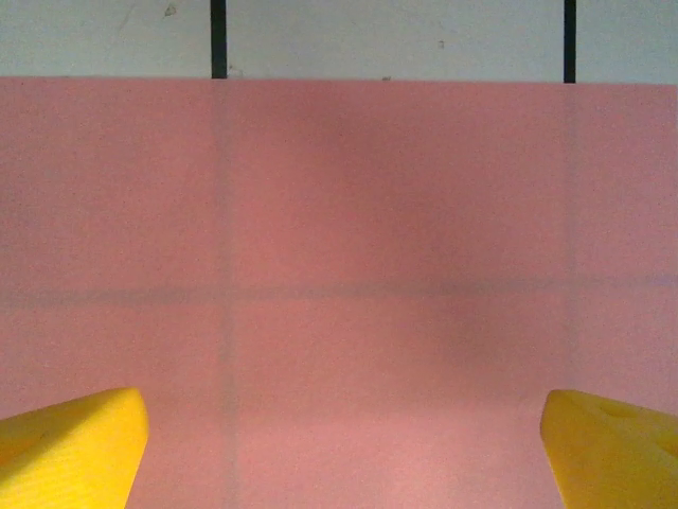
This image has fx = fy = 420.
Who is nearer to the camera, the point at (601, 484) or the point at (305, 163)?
the point at (601, 484)
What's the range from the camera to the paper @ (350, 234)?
11.4 centimetres
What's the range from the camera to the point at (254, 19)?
10.8 centimetres
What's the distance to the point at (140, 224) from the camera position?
10.6 centimetres
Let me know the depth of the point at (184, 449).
11.0 centimetres
